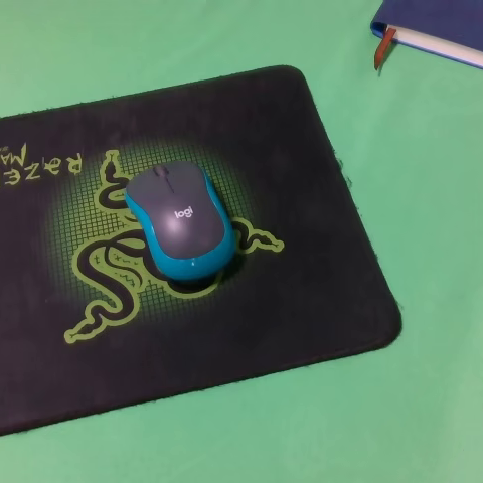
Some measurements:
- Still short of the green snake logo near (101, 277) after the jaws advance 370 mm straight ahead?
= Nope.
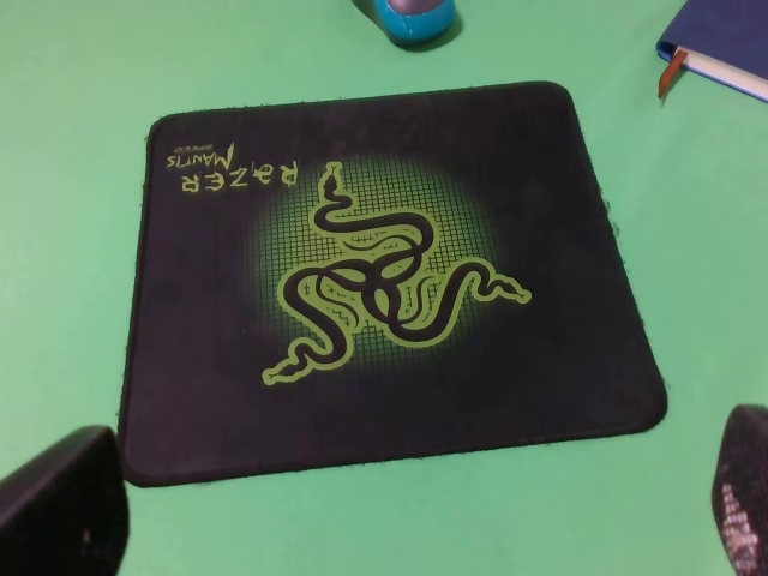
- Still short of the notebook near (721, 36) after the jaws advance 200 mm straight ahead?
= Yep.
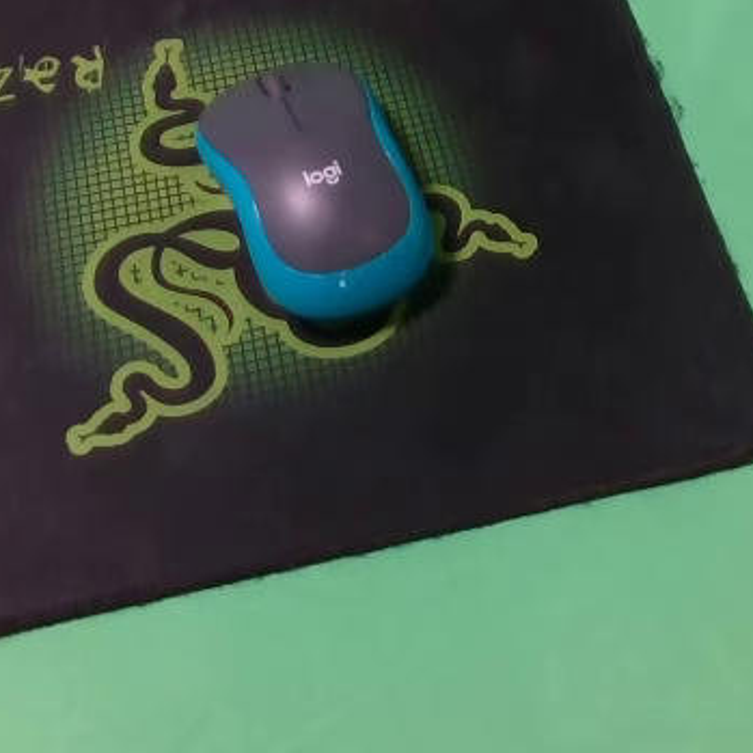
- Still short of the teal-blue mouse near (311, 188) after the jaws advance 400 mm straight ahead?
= Nope.
